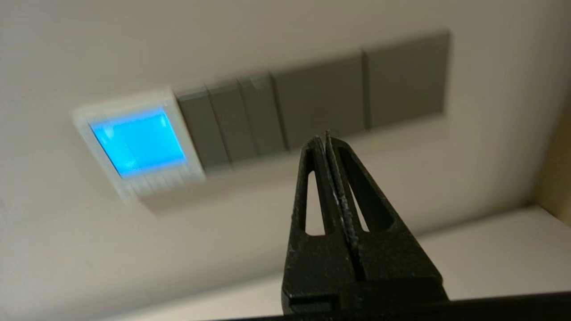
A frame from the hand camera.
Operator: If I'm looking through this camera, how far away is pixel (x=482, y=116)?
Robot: 32.6 centimetres from the camera.
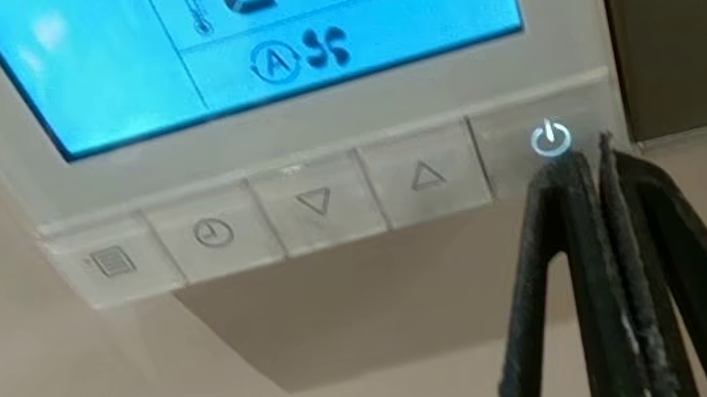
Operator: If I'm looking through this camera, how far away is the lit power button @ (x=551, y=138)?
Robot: 11.4 centimetres from the camera.
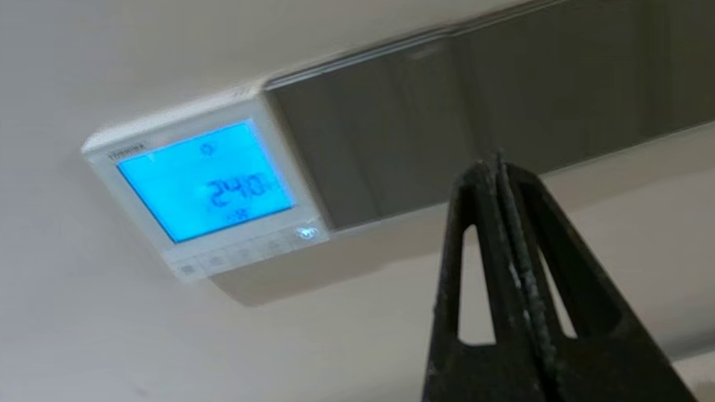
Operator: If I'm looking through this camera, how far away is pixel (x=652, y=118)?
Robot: 23.9 centimetres from the camera.
